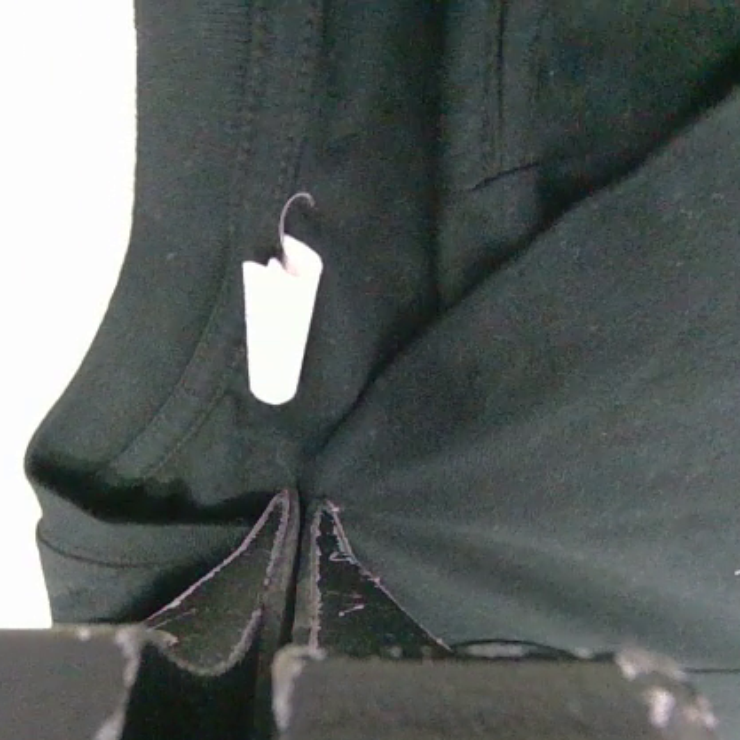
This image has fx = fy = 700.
how much distance between gripper fingers and the black cloth @ [595, 416]
A rough figure will do.

It's 62 mm.

how far till the fingertips are even with the small white label @ [279, 291]
A rough figure will do.

15 mm in the pointing direction.

For the small white label @ [279, 291], what's the left/right correction for the gripper? A rough figure will do.

Probably 4 mm left.

